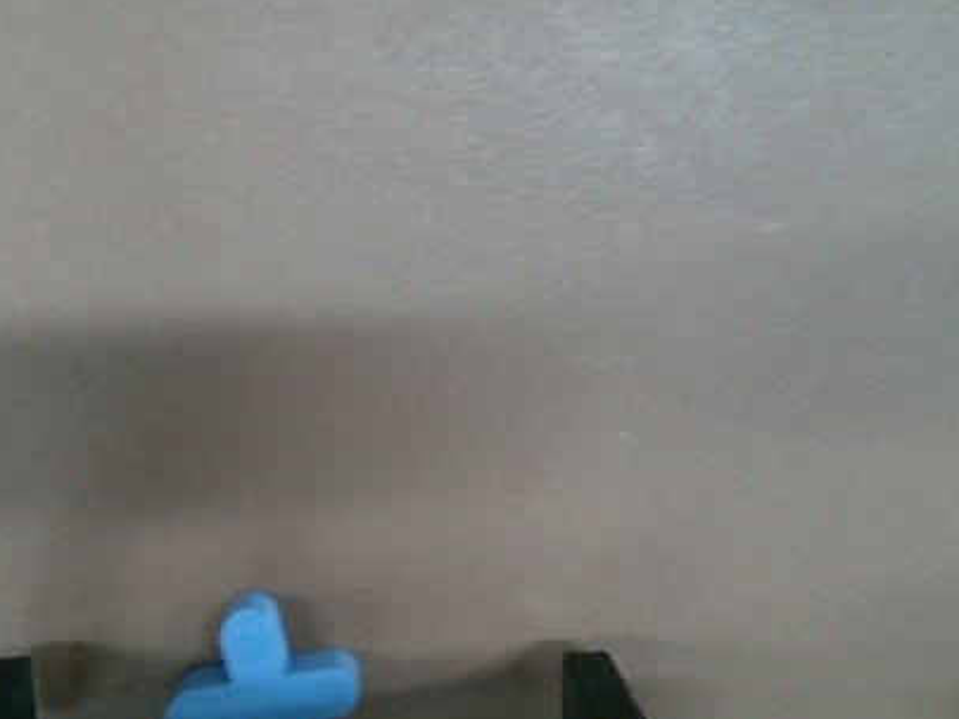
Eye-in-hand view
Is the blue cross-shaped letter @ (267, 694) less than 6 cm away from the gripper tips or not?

Yes.

